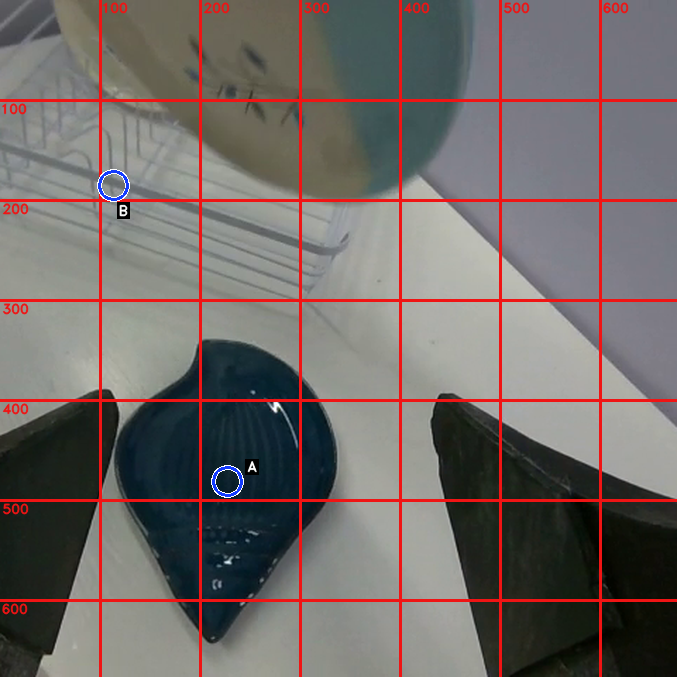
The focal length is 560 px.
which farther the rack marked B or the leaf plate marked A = rack
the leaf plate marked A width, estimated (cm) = 14.8
